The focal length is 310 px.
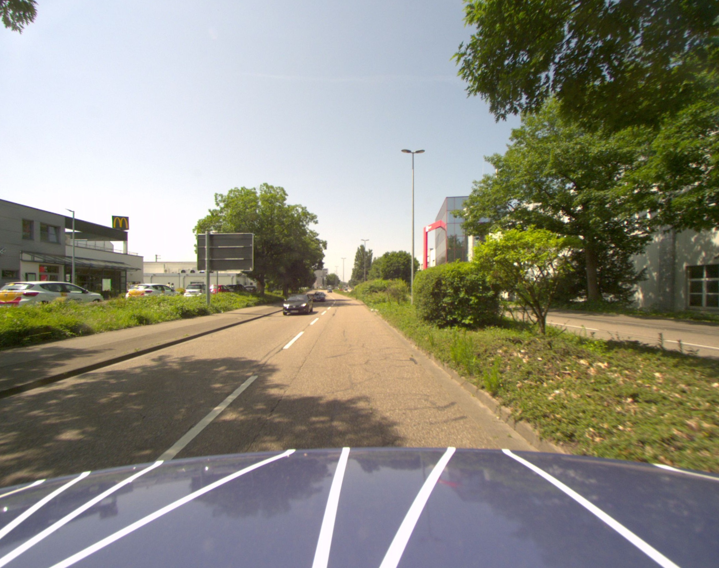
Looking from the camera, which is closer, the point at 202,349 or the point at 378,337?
the point at 202,349

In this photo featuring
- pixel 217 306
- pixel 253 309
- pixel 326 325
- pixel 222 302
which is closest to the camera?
pixel 326 325

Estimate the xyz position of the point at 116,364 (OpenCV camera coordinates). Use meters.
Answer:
(-5.62, 1.85, 6.87)

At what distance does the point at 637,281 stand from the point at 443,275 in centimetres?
2239

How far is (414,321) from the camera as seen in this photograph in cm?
1047

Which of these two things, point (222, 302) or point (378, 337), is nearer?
point (378, 337)

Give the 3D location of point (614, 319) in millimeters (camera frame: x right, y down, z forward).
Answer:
(14033, 1965, 17823)

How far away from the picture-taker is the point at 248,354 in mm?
8291

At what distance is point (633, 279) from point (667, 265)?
3.78m

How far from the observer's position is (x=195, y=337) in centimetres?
1079

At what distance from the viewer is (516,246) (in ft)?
19.8

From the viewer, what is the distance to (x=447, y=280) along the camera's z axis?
9.18 meters

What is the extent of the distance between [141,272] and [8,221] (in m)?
15.5

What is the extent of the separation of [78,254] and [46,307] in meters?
23.7

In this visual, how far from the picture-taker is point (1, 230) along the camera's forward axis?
22402 millimetres

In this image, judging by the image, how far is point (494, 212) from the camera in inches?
914

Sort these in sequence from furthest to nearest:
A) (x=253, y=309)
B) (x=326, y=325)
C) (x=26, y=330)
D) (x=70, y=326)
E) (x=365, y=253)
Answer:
(x=365, y=253) → (x=253, y=309) → (x=326, y=325) → (x=70, y=326) → (x=26, y=330)

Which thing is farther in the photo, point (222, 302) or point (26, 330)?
point (222, 302)

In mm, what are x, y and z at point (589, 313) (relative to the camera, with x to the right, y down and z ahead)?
(15040, 1981, 21188)

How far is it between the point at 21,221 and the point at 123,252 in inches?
458

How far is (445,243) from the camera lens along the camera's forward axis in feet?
186

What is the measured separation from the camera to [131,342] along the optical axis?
9224 millimetres

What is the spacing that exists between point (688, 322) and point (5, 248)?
144ft
